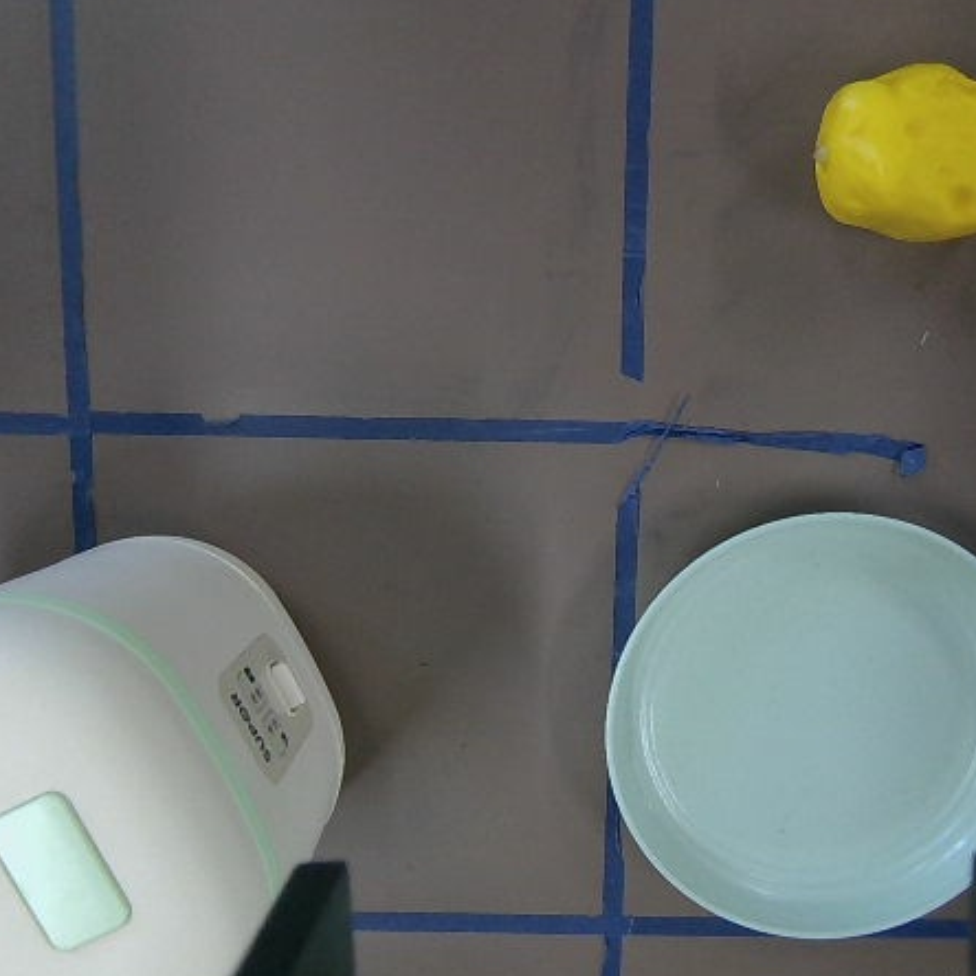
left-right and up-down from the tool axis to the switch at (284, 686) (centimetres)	left by 13, then down by 3
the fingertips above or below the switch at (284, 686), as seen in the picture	below
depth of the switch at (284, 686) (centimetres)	39
